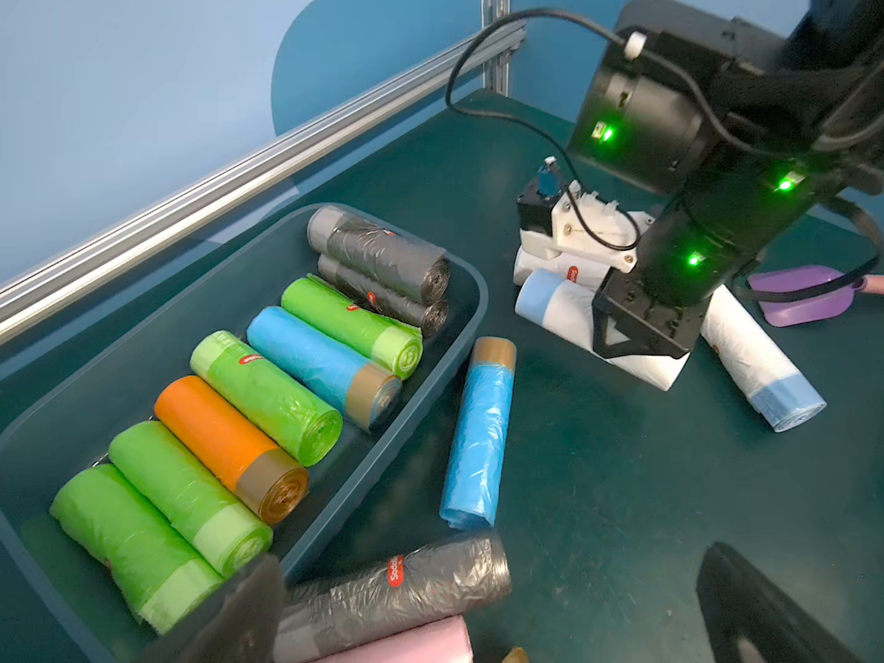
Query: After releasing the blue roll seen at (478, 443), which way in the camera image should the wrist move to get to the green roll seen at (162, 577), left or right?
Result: left
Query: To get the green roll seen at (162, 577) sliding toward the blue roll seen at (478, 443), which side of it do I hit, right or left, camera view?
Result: left
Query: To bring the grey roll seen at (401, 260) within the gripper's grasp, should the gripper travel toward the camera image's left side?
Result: yes
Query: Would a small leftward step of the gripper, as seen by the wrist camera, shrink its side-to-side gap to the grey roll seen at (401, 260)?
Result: yes
